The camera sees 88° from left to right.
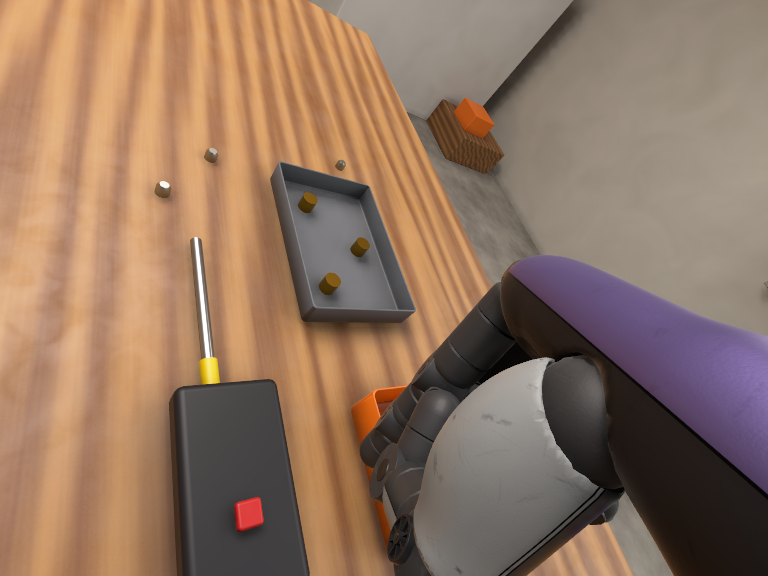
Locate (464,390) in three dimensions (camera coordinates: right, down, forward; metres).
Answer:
(0.047, 0.060, 0.233)

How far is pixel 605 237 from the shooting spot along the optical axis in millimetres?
2719

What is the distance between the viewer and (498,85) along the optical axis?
316.6 cm

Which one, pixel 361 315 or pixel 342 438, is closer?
pixel 342 438

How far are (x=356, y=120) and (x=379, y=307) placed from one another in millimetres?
470

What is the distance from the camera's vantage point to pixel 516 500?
0.382 feet

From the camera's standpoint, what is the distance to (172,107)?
54.8cm

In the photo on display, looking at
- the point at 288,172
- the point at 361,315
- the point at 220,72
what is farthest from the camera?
the point at 220,72

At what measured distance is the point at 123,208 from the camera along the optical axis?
0.42m

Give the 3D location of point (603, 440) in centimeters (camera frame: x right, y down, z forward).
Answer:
(5.9, 4.1, 10.7)

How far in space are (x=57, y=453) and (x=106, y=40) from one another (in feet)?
1.80

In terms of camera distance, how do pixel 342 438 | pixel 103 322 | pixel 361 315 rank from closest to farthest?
1. pixel 103 322
2. pixel 342 438
3. pixel 361 315

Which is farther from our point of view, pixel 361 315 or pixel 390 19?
pixel 390 19

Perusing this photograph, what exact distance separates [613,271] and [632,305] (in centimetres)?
293.6

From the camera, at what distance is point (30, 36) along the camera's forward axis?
0.48 m

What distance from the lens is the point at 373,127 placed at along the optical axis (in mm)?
858

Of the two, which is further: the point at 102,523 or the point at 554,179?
the point at 554,179

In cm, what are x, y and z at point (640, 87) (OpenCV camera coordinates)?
(168.1, -131.4, 260.5)

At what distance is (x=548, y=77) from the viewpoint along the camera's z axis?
312.9 cm

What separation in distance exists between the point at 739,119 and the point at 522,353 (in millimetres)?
2893

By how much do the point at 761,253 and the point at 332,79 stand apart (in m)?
2.45

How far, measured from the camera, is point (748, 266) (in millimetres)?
2135

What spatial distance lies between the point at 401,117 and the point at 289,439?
2.703 ft
